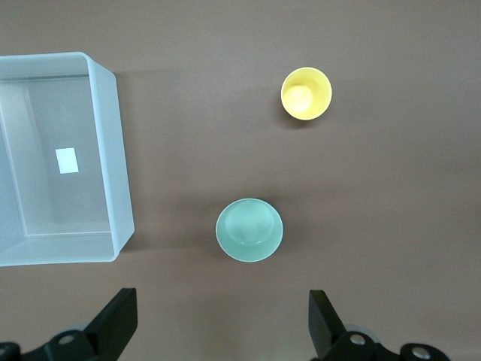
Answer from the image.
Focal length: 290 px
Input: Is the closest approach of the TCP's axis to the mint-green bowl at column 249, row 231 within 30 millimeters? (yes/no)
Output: no
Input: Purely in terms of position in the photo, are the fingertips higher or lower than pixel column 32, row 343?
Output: The fingertips are higher in the photo.
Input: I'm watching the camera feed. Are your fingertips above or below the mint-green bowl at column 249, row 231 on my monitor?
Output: The fingertips appear below the mint-green bowl at column 249, row 231 in the image.
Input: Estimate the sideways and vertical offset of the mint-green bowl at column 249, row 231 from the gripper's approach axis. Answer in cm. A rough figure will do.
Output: Go 2 centimeters right and 7 centimeters down.
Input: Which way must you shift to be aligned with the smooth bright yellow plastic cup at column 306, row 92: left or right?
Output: Right, that's it.
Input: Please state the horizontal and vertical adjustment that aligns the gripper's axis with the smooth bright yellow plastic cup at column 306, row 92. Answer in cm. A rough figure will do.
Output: Go 12 centimeters right and 19 centimeters up.
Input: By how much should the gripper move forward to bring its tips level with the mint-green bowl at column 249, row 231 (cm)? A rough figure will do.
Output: 41 centimeters forward.
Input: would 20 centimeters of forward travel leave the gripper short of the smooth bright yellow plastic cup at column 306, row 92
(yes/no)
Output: yes
